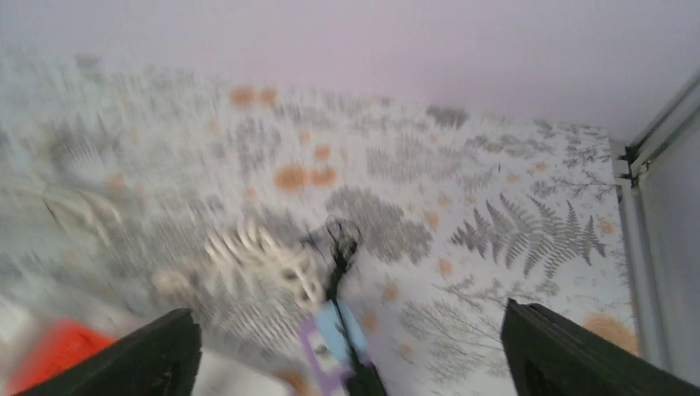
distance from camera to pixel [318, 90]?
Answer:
52.4cm
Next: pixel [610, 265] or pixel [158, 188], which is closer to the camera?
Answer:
Pixel [610, 265]
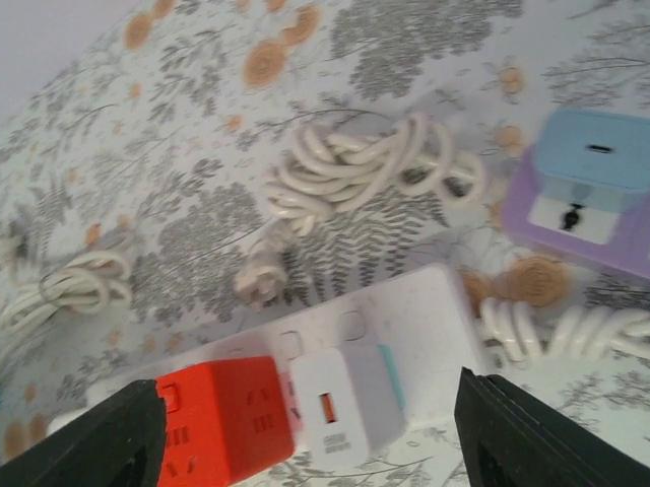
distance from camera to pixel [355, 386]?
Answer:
19.0cm
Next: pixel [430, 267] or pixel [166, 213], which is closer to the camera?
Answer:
Pixel [430, 267]
